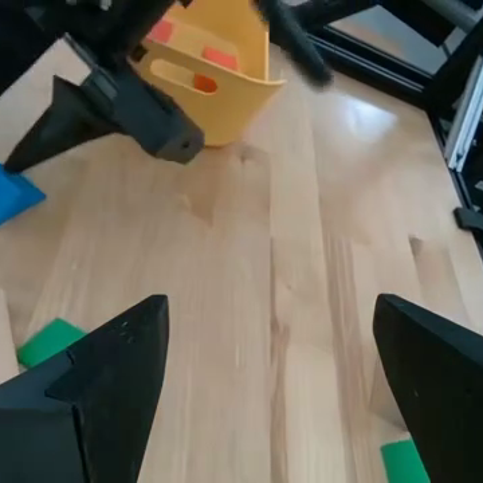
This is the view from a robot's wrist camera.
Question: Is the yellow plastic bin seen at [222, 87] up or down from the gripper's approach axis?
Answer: Move the gripper up.

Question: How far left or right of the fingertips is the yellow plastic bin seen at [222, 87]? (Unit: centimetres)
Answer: 1.7 centimetres to the left, roughly.

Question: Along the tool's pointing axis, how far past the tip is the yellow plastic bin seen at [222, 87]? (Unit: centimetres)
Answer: 21.9 centimetres along the approach axis.

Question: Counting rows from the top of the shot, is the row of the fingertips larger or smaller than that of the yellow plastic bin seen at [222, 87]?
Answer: The row number is larger for the fingertips.

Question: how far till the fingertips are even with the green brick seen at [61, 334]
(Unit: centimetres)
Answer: Something like 9.5 centimetres.

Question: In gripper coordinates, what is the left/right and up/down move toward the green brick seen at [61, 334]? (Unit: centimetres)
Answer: The gripper should go 9.7 centimetres to the left and 6.3 centimetres down.

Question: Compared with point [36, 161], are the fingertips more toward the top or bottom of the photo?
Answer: The fingertips are closer to the bottom edge than point [36, 161].

